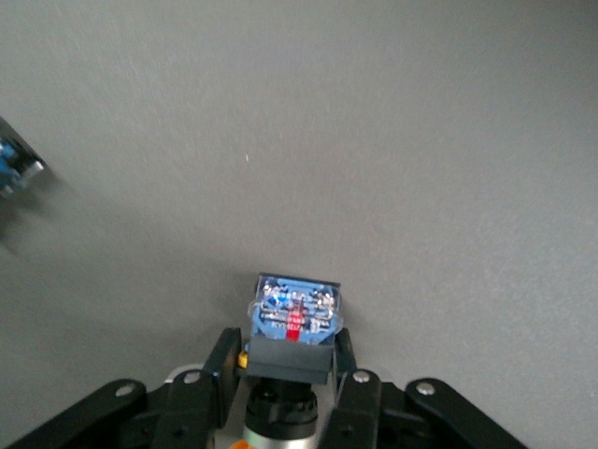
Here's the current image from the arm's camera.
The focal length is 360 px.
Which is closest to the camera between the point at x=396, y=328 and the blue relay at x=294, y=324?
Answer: The blue relay at x=294, y=324
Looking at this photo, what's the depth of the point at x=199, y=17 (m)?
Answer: Approx. 0.186 m
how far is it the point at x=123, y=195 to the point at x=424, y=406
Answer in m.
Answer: Approx. 0.156 m
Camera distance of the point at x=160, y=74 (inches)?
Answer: Approx. 7.2 in
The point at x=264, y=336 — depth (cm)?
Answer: Approx. 14.4 cm
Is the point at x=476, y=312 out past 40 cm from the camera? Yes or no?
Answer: No
